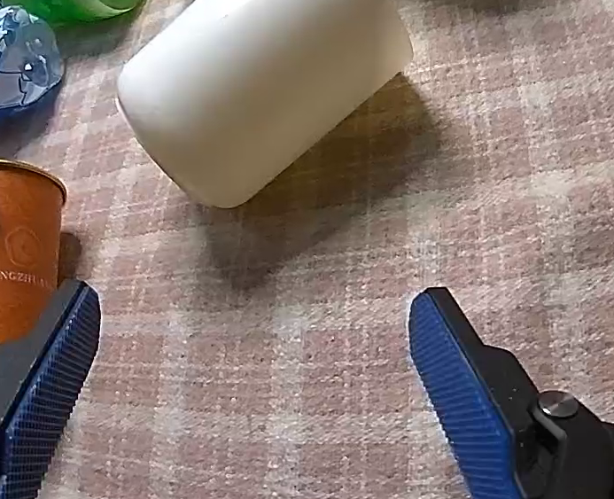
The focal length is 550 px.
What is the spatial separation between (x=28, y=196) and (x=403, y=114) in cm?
15.9

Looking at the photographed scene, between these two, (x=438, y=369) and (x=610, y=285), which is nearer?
(x=438, y=369)

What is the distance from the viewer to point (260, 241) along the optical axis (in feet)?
0.692

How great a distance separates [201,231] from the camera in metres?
0.225

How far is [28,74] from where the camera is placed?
28.1 centimetres

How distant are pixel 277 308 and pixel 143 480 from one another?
0.276 feet

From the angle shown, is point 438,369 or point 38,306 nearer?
point 438,369

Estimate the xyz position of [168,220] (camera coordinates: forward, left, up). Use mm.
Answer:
(236, 61, 12)

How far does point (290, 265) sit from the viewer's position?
0.659 ft

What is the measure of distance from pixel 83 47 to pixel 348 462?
30.2 centimetres

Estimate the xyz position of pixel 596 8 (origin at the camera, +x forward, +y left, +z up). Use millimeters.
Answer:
(188, -124, 93)

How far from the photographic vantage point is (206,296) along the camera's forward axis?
0.686 feet

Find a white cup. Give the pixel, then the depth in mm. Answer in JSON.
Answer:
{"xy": [260, 63], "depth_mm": 166}

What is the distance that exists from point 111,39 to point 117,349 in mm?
206

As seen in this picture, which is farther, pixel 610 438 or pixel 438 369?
pixel 438 369

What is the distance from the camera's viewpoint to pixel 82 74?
0.310m

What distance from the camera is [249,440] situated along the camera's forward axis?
0.180 metres

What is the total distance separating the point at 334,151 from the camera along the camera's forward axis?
214 mm
